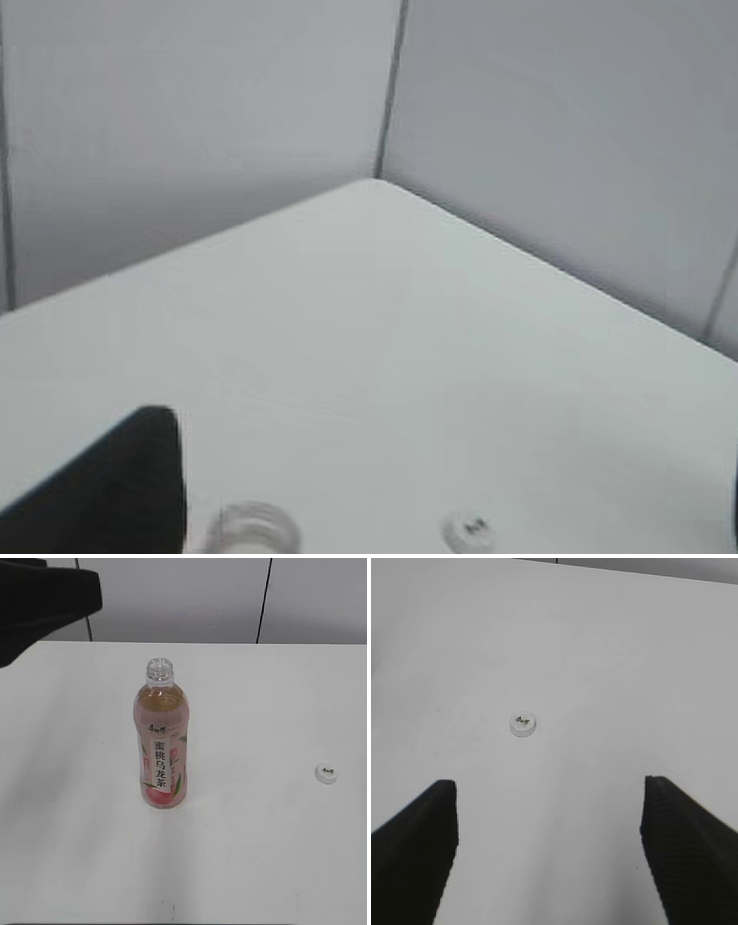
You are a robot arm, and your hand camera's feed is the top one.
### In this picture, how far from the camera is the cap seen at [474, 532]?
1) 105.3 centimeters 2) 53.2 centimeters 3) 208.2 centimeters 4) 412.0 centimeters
2) 53.2 centimeters

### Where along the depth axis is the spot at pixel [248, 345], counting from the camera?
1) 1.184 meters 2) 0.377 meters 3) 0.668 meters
3) 0.668 meters

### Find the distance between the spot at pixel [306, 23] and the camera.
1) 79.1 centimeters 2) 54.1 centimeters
1) 79.1 centimeters

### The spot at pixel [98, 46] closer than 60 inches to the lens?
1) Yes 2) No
1) Yes

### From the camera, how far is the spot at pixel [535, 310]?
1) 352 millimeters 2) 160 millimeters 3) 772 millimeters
3) 772 millimeters

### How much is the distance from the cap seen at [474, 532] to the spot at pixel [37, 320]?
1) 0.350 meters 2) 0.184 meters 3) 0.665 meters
1) 0.350 meters

